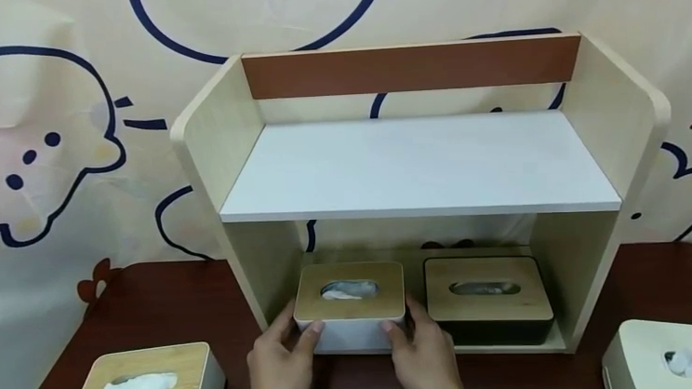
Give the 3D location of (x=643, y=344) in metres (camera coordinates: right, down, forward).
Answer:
(0.326, 0.182, 0.474)

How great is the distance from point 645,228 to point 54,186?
866 mm

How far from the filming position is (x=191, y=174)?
41.3 centimetres

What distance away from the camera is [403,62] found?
505mm

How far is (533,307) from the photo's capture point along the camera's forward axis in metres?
0.558

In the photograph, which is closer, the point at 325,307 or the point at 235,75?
the point at 235,75

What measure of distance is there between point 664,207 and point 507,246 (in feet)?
0.787

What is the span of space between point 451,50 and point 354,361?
0.453m

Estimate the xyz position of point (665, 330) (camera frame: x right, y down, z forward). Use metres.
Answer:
(0.356, 0.168, 0.482)

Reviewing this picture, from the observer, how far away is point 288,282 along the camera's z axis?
2.126 feet

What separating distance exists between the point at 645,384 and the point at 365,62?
19.17 inches

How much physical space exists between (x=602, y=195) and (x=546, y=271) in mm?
187

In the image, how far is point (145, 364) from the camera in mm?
538

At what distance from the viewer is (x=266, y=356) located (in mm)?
493

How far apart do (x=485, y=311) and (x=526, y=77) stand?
0.324 metres

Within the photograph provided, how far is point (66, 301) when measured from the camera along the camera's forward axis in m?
0.669

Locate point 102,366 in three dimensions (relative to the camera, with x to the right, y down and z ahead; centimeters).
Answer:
(-28.2, 22.2, 54.0)

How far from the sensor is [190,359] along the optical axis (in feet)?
1.746

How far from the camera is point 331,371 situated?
23.19 inches
